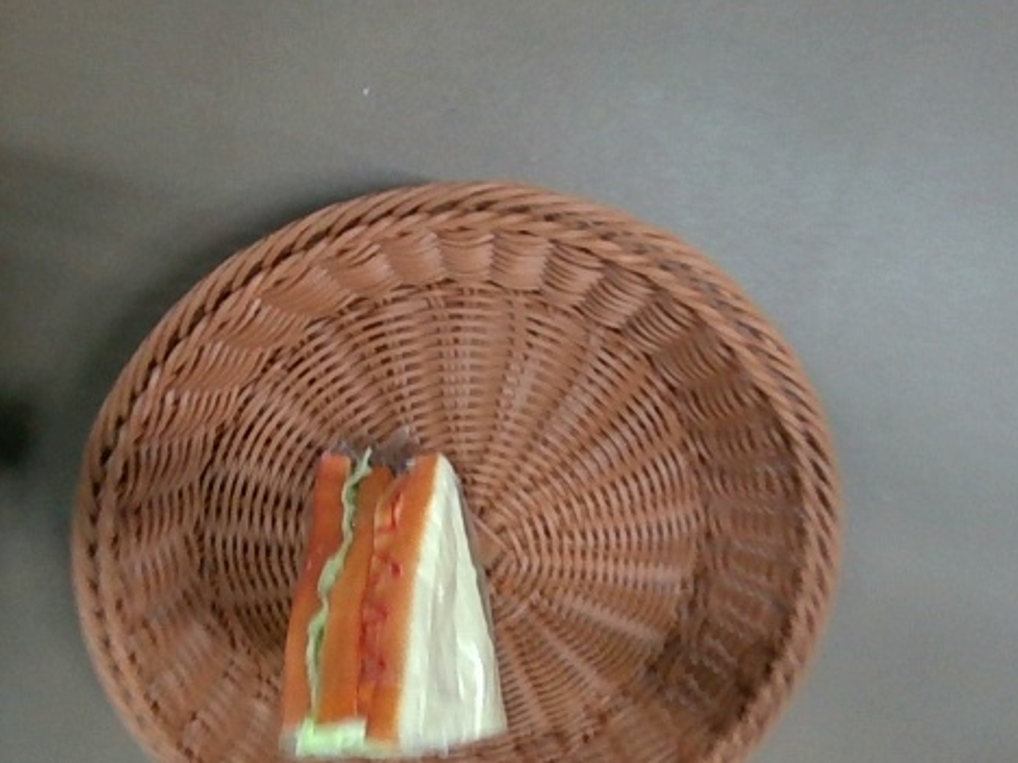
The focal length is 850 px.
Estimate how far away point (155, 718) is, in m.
0.332
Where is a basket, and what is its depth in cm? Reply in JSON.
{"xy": [651, 379], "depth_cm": 34.3}
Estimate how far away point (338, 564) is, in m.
0.294
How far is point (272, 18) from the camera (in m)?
0.298
